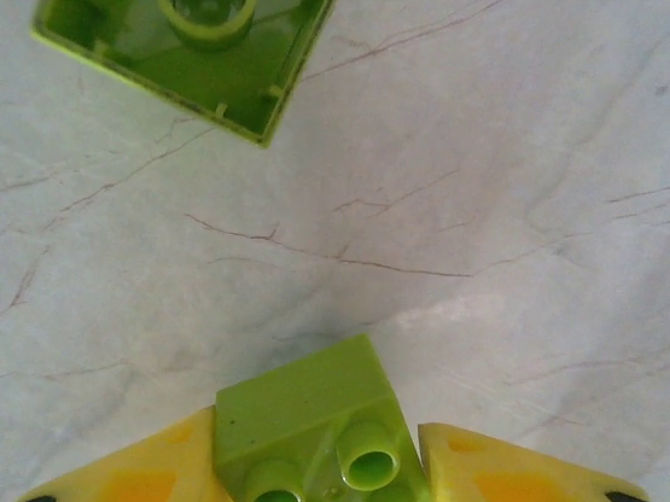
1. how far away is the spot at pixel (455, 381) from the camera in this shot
0.112 m
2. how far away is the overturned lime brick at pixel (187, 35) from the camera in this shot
0.063 m
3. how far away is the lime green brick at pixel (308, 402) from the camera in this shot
0.080 m
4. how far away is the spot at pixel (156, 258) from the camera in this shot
0.089 m
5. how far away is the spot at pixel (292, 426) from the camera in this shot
0.076 m
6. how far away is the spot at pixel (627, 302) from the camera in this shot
0.117 m
